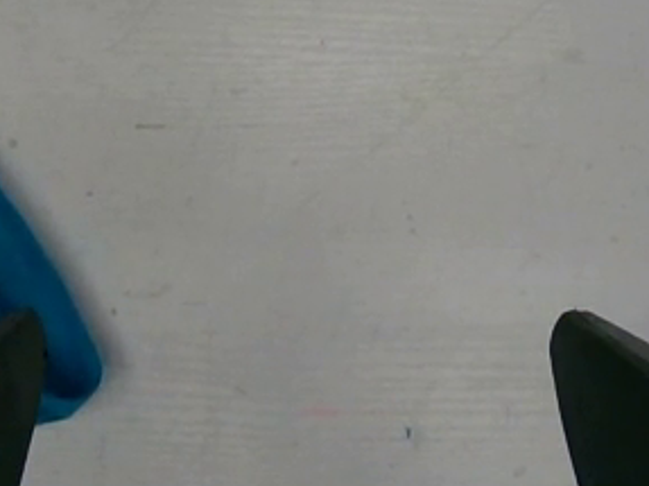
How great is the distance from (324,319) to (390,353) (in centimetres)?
2.6

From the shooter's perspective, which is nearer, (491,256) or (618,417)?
(618,417)

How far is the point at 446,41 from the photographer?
1.021ft

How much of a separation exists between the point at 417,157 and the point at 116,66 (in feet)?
0.359

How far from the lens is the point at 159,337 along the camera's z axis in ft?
1.034

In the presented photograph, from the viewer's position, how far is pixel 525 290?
1.049ft

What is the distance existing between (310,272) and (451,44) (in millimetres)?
94

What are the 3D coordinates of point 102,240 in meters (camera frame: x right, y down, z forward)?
(-0.078, -0.001, 0.311)

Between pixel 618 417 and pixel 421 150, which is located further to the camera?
pixel 421 150

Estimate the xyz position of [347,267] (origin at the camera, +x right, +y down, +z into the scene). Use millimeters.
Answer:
(8, 9, 316)

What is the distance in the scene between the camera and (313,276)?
316 mm

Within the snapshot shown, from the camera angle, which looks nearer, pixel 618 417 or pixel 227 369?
pixel 618 417

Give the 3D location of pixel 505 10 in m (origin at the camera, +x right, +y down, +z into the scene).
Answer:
(0.063, -0.082, 0.311)

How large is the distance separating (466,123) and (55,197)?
0.147m

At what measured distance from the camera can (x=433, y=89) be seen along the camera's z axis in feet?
1.024

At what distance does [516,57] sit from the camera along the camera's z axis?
0.313m

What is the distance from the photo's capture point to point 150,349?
315 millimetres

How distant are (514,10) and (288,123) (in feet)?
0.291

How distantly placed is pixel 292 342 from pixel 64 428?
0.286 feet

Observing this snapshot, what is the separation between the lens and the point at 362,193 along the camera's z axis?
314 mm

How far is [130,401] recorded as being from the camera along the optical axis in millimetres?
317
